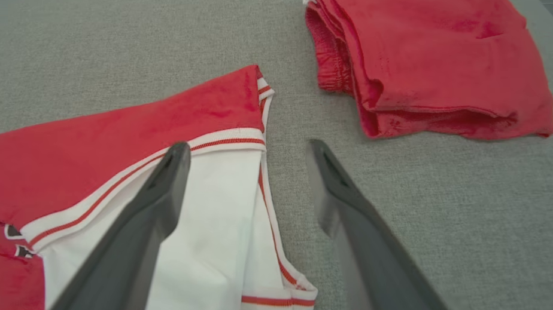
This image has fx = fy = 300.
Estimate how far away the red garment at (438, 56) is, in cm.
21.0
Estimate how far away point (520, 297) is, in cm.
16.1
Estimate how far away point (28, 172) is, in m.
0.22
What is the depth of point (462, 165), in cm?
19.8
